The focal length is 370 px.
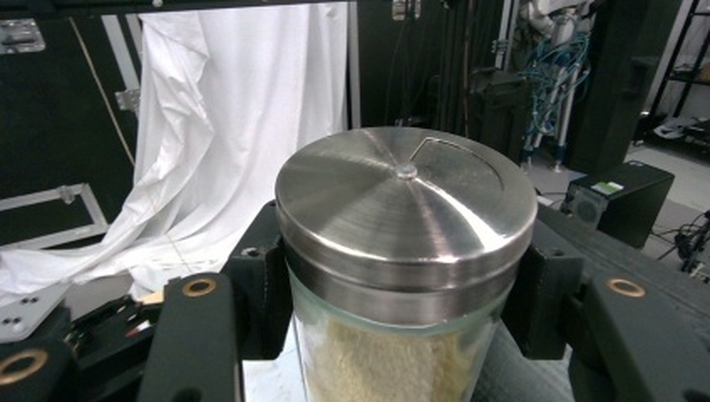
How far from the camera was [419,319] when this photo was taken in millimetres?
66

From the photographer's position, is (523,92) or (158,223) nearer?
(158,223)

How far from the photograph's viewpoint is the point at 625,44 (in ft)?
5.947

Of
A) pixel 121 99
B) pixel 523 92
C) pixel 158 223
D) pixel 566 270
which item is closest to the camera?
pixel 566 270

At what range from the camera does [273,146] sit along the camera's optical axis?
1.693m

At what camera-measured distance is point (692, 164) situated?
89.03 inches

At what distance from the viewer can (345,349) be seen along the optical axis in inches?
2.96

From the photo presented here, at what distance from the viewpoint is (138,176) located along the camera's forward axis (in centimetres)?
151.6

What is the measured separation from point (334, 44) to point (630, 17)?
1.456m

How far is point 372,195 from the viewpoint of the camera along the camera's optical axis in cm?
7.4

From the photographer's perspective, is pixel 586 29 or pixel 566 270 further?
pixel 586 29

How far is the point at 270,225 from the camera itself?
3.45 inches

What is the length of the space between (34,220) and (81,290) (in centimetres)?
37.2

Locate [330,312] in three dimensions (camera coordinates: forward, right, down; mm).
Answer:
(71, -5, 22)

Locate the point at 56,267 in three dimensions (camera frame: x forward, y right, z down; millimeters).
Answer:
(1519, -1257, 283)

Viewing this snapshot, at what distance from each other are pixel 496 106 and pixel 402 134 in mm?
1899

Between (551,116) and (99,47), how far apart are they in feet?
7.234

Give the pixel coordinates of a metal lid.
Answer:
(406,196)
